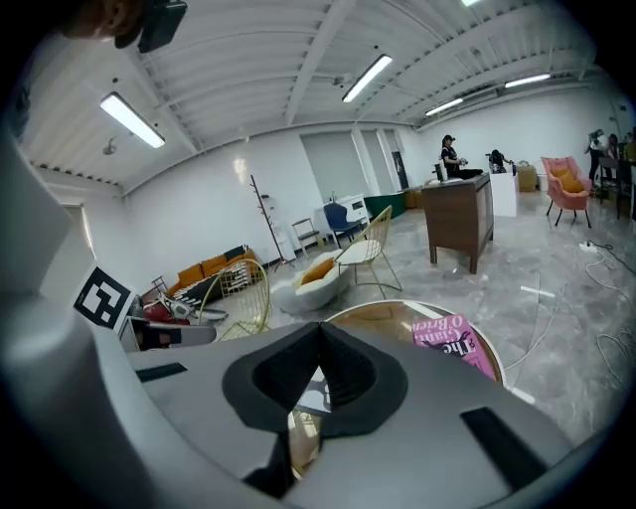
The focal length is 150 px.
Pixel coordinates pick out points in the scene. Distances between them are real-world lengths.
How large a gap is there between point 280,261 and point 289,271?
2.200 feet

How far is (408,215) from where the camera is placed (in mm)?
3050

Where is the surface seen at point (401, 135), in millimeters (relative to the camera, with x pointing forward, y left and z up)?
(3580, -2467, 3569)

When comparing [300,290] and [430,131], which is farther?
[430,131]

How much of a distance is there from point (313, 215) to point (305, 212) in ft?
0.609

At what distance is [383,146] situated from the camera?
11.665 ft

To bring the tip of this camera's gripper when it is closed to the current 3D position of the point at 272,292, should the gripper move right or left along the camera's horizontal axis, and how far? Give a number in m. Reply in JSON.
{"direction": "left", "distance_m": 0.424}

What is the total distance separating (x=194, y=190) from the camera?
7.383 ft

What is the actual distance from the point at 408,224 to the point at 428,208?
160.2 cm

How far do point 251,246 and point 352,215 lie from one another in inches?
83.09

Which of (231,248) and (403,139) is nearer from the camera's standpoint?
(231,248)

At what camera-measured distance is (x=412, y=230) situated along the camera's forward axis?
2195 millimetres

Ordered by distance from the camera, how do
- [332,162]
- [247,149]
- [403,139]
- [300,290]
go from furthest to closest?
1. [403,139]
2. [332,162]
3. [247,149]
4. [300,290]

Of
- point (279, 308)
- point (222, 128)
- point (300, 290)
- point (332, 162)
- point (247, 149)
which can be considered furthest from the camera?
point (332, 162)

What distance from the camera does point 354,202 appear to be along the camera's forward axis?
9.716 feet

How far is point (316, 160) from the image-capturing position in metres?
3.033

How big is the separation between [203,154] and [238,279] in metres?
2.536

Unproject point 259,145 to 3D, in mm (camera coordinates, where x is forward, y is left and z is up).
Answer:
(2532, 1230, 2152)

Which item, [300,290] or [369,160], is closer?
[300,290]

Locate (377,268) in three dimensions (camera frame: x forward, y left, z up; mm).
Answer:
(1566, -607, -177)

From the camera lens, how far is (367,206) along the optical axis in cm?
330.5

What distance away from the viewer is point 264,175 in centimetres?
267.9

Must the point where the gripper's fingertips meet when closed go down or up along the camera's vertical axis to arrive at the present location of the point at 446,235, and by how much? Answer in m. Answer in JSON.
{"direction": "up", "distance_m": 0.197}

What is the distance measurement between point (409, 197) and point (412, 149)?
6.823 feet

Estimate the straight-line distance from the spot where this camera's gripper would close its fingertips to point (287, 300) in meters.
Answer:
1.137

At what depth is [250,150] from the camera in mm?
2492

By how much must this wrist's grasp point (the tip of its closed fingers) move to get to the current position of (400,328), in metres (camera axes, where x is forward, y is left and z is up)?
(0.325, -0.270, -0.198)
